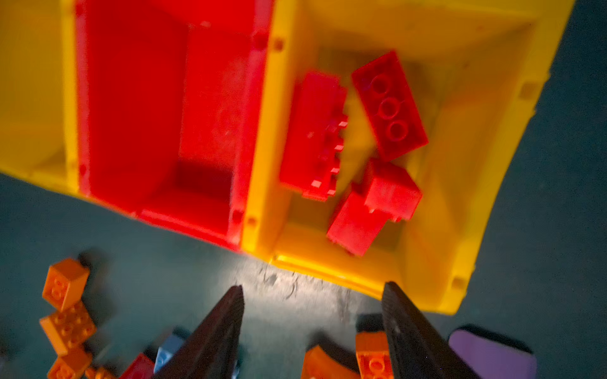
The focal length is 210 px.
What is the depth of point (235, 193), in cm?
11.9
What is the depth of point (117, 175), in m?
0.16
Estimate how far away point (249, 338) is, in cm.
24.1
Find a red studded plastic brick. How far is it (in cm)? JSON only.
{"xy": [380, 81], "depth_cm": 14.5}
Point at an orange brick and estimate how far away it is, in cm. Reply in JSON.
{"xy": [68, 275], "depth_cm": 25.2}
